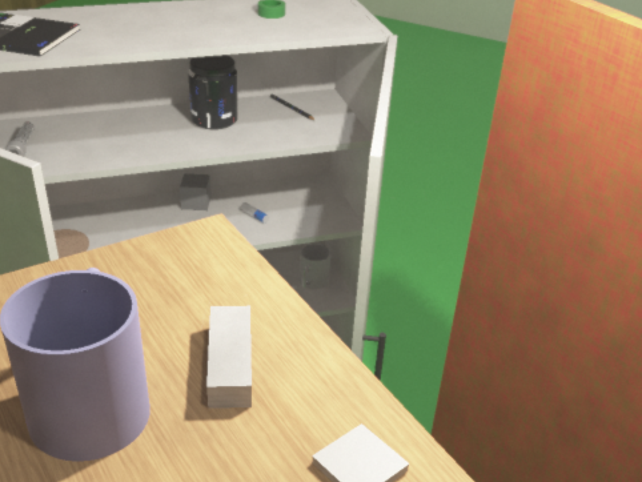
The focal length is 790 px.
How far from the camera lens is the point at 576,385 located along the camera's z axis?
3.023ft

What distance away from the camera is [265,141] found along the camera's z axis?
4.719 feet

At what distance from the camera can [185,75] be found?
60.18 inches

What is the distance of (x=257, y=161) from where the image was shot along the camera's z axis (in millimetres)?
1681

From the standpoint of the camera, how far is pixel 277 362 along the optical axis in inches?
23.53

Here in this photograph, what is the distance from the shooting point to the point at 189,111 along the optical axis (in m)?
1.529

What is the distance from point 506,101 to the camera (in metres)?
0.902
